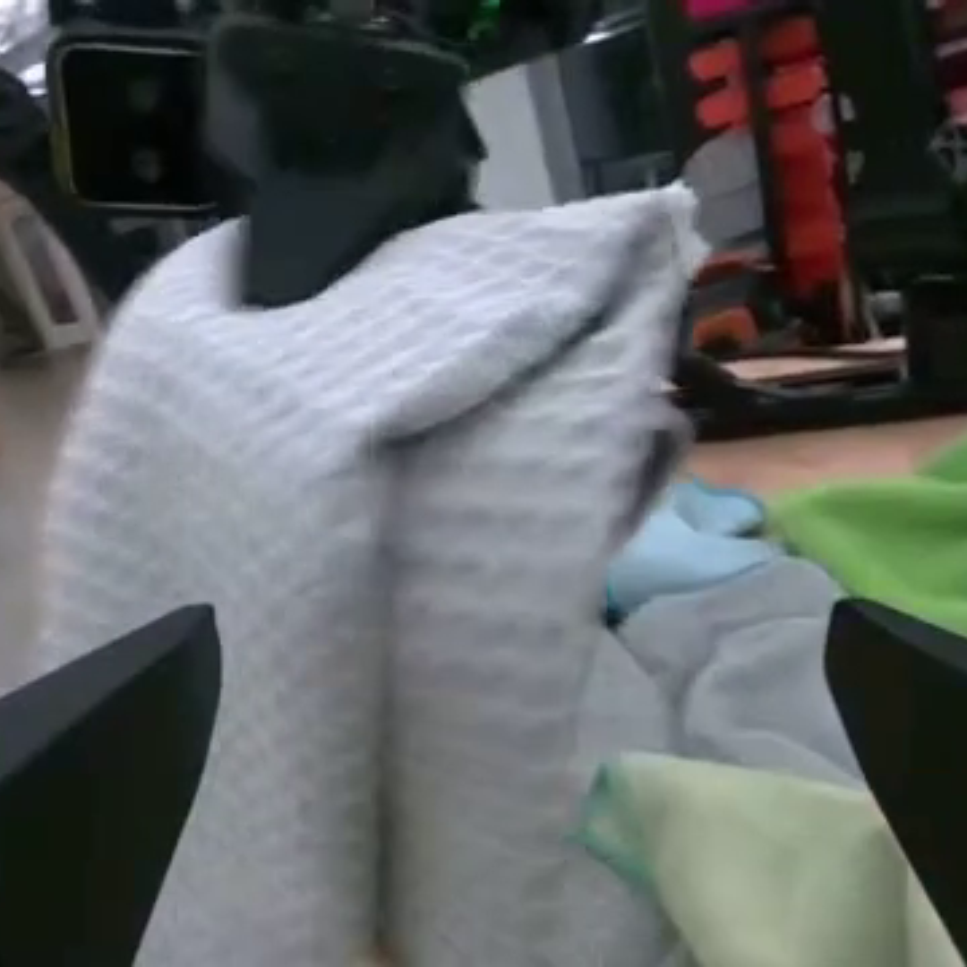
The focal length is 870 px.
For the fingers to line up with the pale green towel @ (x=761, y=850), the hand should shift nine centimetres right.
In end-effector coordinates, the vertical delta from the gripper's pointing axis to the pale green towel @ (x=761, y=850) is fourteen centimetres down.
Projected onto the approach axis, the distance from the fingertips to the pale green towel @ (x=761, y=850) comes to eleven centimetres.
